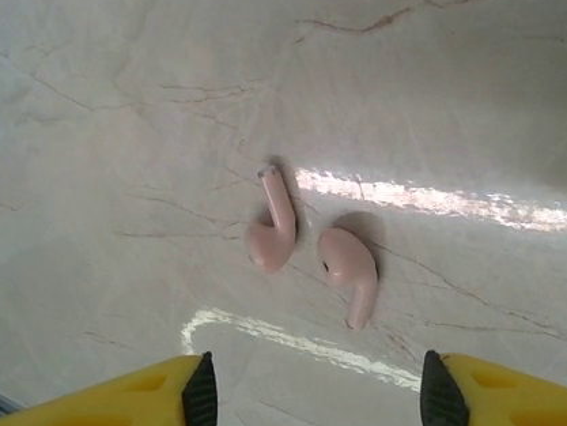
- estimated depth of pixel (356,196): 0.143 m
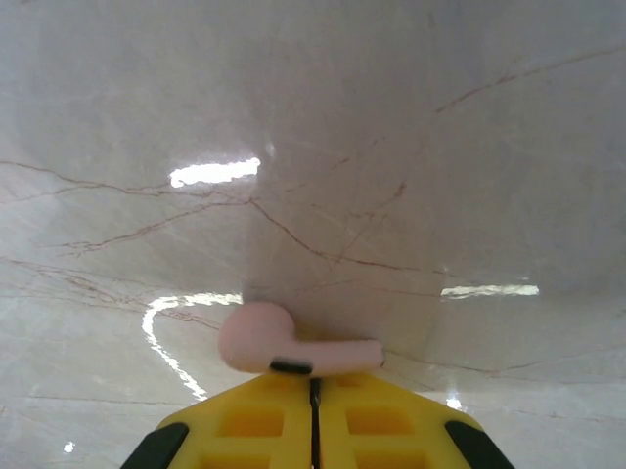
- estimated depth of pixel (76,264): 0.080 m
